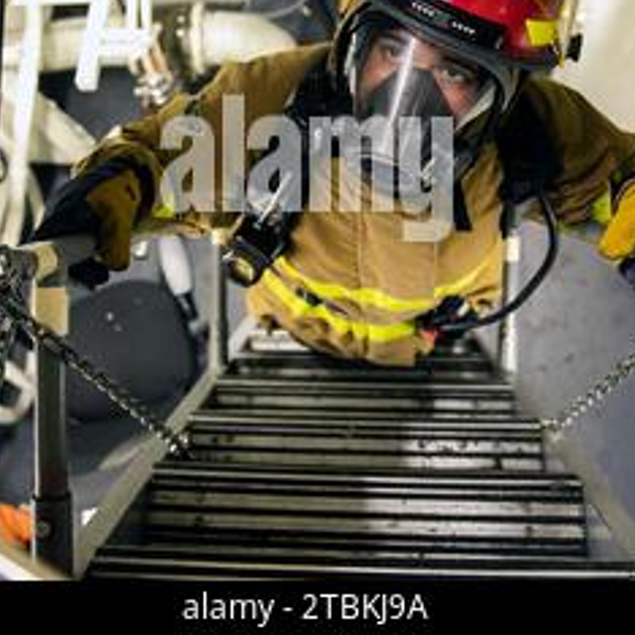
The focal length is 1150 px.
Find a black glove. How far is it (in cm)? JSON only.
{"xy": [96, 218], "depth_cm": 143.5}
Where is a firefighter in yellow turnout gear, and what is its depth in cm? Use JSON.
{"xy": [386, 74], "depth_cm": 162.5}
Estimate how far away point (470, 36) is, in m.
1.57
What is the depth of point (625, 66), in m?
2.65
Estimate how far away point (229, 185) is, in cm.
173.2
